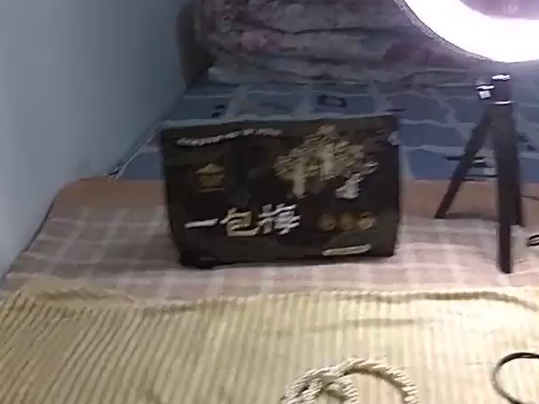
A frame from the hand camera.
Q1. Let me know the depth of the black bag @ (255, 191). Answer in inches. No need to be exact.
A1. 22 in

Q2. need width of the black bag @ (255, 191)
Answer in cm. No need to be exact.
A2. 14 cm

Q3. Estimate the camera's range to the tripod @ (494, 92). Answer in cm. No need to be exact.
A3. 53 cm

